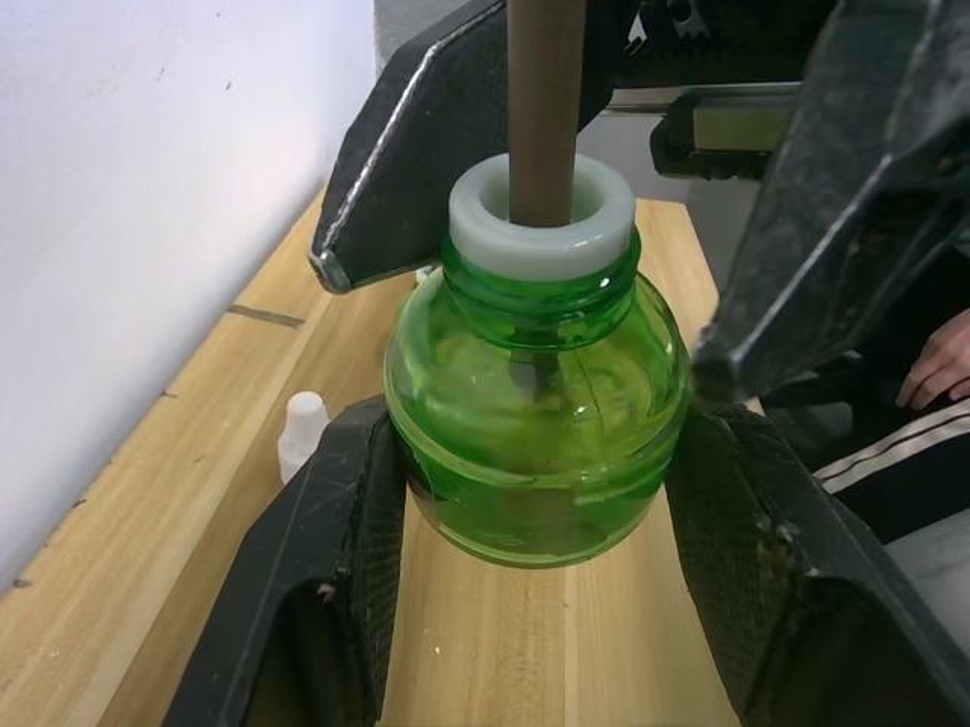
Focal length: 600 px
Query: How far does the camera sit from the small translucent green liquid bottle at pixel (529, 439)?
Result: Approximately 69 mm.
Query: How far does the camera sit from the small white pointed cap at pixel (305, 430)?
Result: Approximately 227 mm.
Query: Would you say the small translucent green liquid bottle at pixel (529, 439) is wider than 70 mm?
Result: no
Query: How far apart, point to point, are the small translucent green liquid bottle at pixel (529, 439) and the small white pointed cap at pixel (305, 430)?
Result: 174 mm or so.
